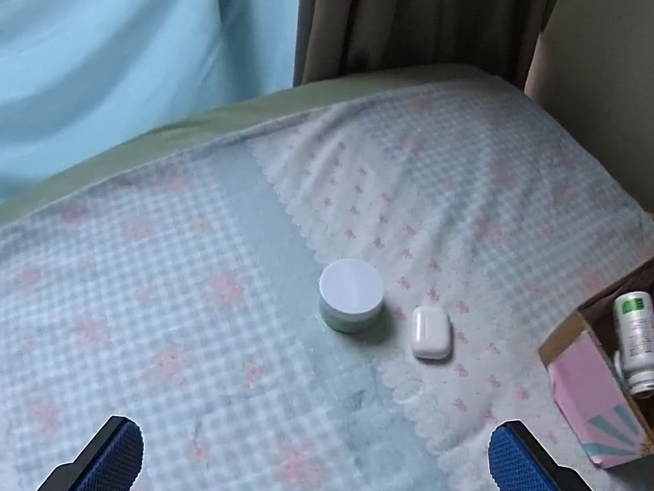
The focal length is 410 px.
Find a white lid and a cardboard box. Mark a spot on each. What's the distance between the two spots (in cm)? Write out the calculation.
White lid: pixel (352, 289), depth ≈ 42.4 cm
Cardboard box: pixel (616, 428), depth ≈ 31.7 cm
Difference in the image plane ≈ 29.6 cm
Depth difference = 42.4 − 31.7 = 10.7 cm
Straight-line distance = √(difference in the image plane² + depth difference²) = √(29.6² + 10.7²) = 31.5 cm
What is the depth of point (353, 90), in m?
0.666
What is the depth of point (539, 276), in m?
0.475
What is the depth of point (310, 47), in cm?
67.7
